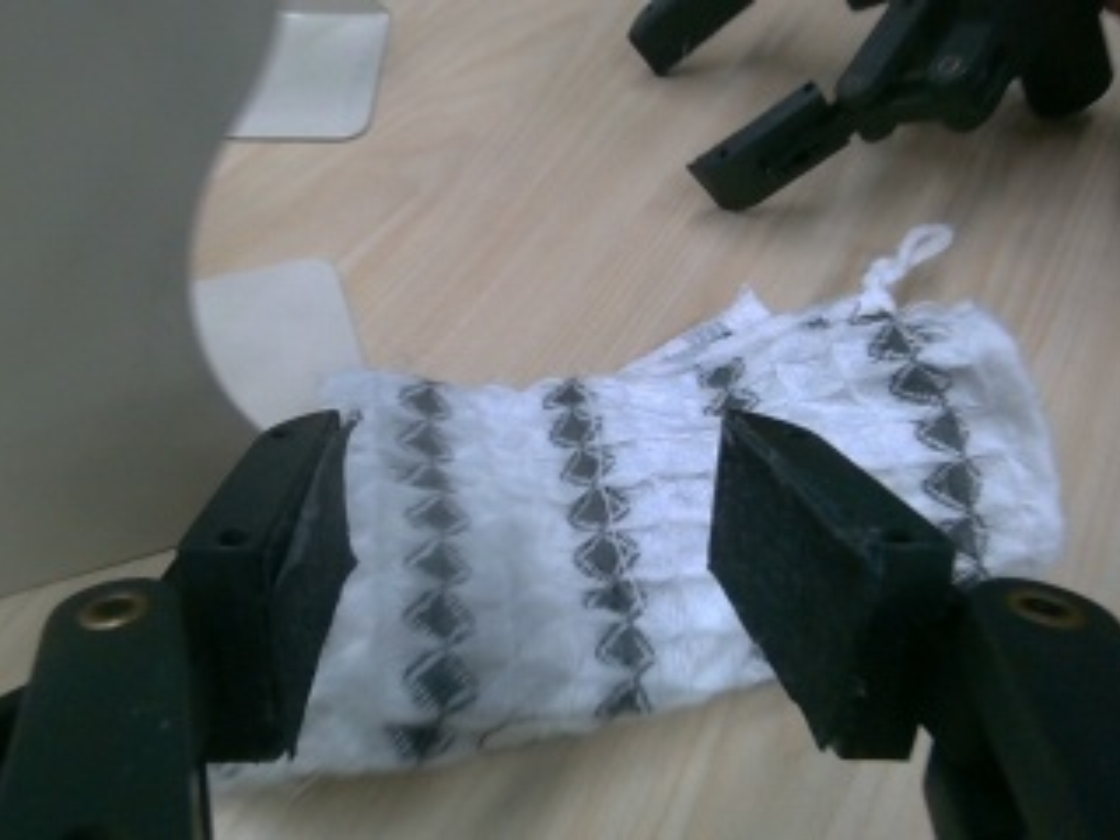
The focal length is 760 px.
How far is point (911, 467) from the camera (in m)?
0.17
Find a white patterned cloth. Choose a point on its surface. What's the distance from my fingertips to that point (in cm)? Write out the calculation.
Where the fingertips would meet: at (523, 471), depth ≈ 11.4 cm
White patterned cloth: at (537, 621), depth ≈ 15.7 cm
Ahead = object depth - fingertip depth = 15.7 - 11.4 = 4.3 cm
Right of the fingertips ≈ 0.6 cm
Down from the fingertips ≈ 3.4 cm
Straight-line distance = sqrt(ahead^2 + right^2 + down^2) = sqrt(4.3^2 + 0.6^2 + 3.4^2) = 5.5 cm
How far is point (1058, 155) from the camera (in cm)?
25.9
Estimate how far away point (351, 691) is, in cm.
14.5
